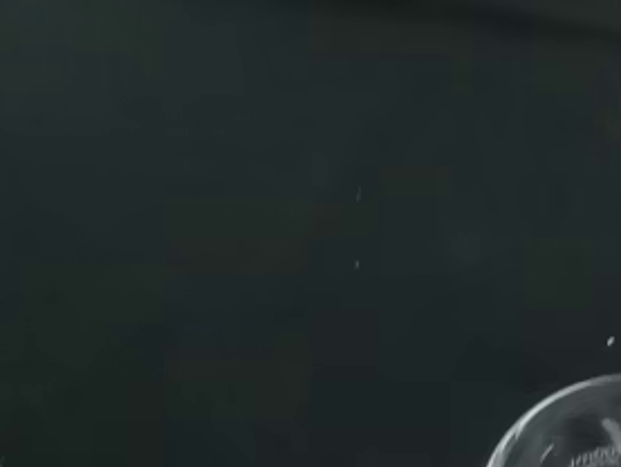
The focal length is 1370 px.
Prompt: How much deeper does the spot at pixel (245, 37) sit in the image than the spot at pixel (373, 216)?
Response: Roughly 78 mm

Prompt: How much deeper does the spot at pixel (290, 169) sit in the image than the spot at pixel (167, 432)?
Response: Roughly 69 mm

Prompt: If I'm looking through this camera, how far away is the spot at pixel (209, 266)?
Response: Roughly 470 mm

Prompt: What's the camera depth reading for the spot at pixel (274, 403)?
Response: Roughly 427 mm

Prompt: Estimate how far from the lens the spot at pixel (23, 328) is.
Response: Roughly 465 mm

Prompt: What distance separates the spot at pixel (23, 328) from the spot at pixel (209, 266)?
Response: Roughly 63 mm

